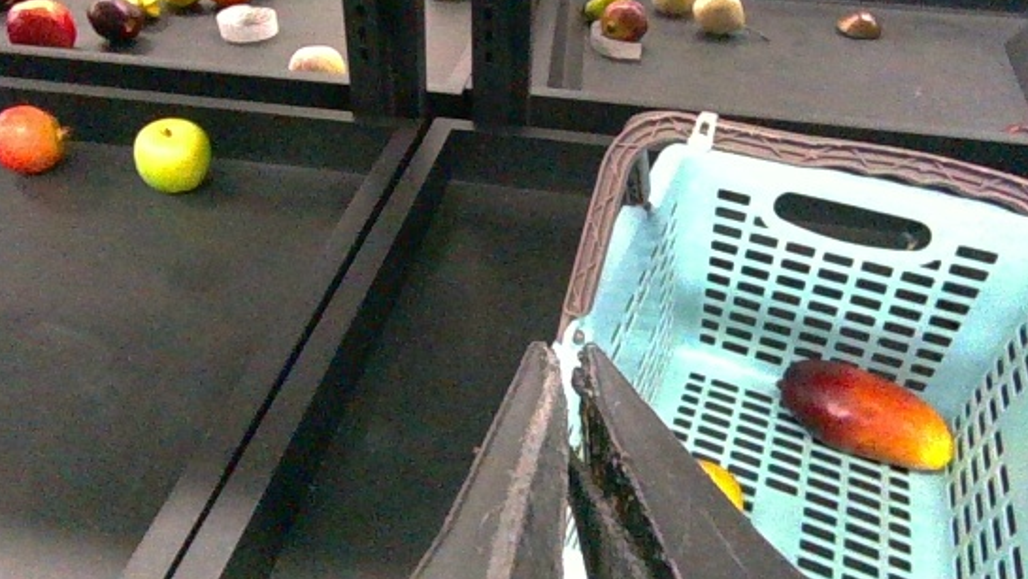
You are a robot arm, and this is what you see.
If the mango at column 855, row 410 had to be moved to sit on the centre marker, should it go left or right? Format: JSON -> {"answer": "left"}
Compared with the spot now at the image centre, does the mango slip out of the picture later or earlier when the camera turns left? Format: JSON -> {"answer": "earlier"}
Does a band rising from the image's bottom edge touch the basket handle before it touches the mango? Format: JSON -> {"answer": "no"}
